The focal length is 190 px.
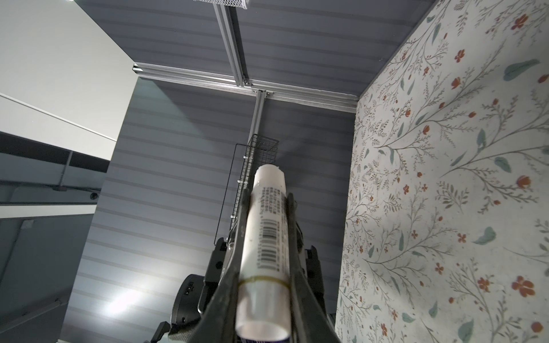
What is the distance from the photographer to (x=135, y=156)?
2.568 feet

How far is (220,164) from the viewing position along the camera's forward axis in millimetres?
759

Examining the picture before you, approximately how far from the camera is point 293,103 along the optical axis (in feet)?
2.613

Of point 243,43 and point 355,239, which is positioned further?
point 243,43

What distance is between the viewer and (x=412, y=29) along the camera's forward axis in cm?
45.2

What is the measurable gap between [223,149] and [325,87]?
45.9 centimetres

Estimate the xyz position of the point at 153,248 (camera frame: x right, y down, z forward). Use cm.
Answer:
(-41.3, 28.4, 71.5)

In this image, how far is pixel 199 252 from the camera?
2.310ft

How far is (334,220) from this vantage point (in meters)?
0.707

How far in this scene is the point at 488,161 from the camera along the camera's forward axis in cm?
22.9

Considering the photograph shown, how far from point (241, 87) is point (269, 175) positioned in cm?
74.1

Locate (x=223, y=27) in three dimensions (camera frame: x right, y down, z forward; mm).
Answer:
(-114, -362, 531)

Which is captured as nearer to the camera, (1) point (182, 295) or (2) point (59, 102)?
(1) point (182, 295)

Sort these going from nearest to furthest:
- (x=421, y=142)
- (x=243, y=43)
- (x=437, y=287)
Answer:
(x=437, y=287)
(x=421, y=142)
(x=243, y=43)

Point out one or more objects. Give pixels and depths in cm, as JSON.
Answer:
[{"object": "white barcoded tube", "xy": [264, 237], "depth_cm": 9.8}]

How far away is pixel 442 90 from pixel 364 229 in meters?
0.329

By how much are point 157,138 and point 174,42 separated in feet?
1.134

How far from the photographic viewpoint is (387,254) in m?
0.387
